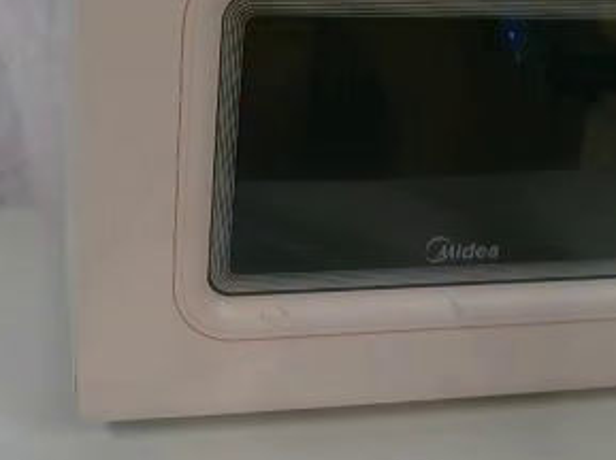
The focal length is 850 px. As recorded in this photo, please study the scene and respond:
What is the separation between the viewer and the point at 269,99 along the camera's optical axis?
1.064ft

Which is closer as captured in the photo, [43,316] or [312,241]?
[312,241]

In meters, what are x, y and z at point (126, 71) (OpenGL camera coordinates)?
(-0.065, 0.057, -0.297)

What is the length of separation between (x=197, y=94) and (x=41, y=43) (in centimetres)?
38.0

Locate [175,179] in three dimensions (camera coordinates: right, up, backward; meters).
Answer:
(-0.051, 0.019, -0.322)

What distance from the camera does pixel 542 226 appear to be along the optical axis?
39.3 cm

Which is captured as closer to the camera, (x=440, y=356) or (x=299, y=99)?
(x=299, y=99)

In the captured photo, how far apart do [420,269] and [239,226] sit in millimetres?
87

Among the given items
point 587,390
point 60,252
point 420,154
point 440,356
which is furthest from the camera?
point 60,252

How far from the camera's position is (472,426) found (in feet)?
1.349

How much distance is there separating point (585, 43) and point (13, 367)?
1.005 feet

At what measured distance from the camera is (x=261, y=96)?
323 millimetres

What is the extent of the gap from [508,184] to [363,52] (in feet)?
0.309

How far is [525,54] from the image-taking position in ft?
1.154

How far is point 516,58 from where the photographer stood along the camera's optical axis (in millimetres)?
352

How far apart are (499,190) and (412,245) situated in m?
0.044

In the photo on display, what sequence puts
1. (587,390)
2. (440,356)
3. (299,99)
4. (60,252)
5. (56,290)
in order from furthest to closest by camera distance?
(60,252), (56,290), (587,390), (440,356), (299,99)

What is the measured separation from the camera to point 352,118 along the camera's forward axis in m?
0.341

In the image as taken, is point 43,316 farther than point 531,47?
Yes

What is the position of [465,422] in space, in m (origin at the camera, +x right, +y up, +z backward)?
(0.072, -0.090, -0.414)

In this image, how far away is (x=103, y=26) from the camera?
0.942 feet

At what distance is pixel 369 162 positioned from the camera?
35.2cm

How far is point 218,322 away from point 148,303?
3.2cm
